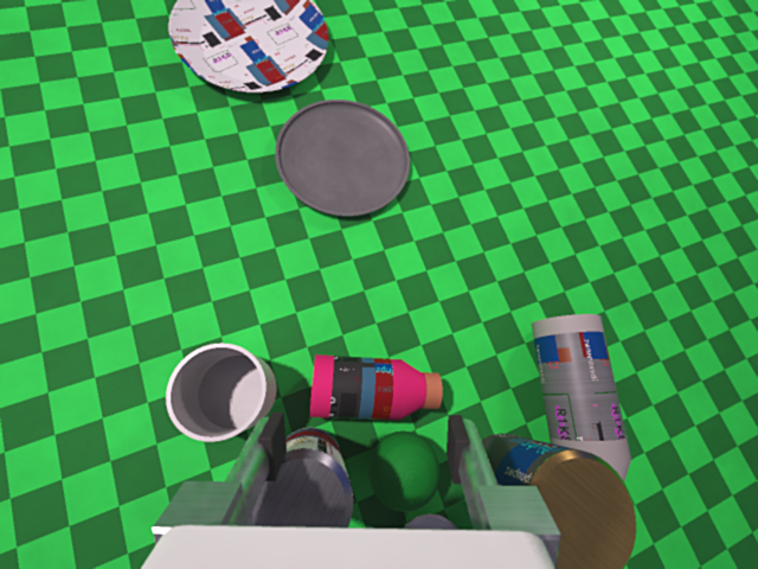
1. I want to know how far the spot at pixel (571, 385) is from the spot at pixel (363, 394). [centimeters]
17.5 centimeters
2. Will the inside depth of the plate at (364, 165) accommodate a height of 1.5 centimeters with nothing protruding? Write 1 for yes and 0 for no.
0
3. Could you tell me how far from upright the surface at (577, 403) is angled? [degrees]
50 deg
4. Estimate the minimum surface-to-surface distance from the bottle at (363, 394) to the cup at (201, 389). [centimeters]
3.1 centimeters
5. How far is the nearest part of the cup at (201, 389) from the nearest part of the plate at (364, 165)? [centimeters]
14.9 centimeters
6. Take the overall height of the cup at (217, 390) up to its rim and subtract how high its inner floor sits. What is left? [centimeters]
5.9 centimeters
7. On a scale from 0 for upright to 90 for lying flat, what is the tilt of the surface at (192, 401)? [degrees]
1 deg
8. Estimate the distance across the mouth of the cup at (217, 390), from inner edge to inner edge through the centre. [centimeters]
5.9 centimeters
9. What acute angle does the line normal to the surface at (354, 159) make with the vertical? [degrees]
0 deg
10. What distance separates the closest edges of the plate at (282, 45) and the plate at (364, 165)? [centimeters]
2.6 centimeters
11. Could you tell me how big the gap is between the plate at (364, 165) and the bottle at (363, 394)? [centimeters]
13.9 centimeters
